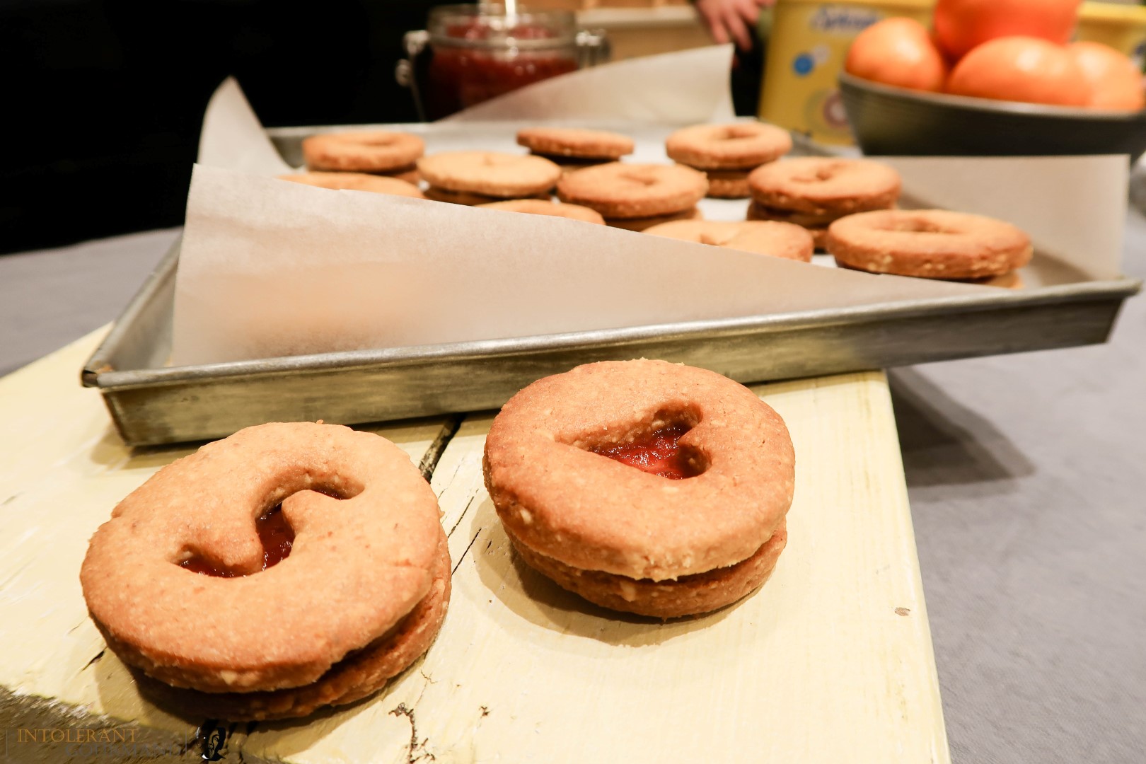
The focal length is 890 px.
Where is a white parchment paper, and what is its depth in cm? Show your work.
Pixel: (543, 264)
Edges: (179, 270), (1121, 222)
Apparent size = √((1121 − 179)² + (270 − 222)²) = 943 px
Real size ≈ 29.8 cm
Depth = focal length × real size / apparent size = 890 × 29.8 / 943 = 28.1 cm
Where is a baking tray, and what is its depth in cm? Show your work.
Pixel: (524, 362)
Edges: (90, 386), (1133, 290)
Apparent size = √((1133 − 90)² + (386 − 290)²) = 1047 px
Real size ≈ 32.1 cm
Depth = focal length × real size / apparent size = 890 × 32.1 / 1047 = 27.3 cm
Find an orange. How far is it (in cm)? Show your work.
Pixel: (1021, 72)
Edges: (953, 68), (1085, 78)
Apparent size = √((1085 − 953)² + (78 − 68)²) = 132 px
Real size ≈ 6.1 cm
Depth = focal length × real size / apparent size = 890 × 6.1 / 132 = 41.1 cm
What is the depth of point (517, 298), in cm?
28.2
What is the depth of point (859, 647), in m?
0.204
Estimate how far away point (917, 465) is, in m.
0.332
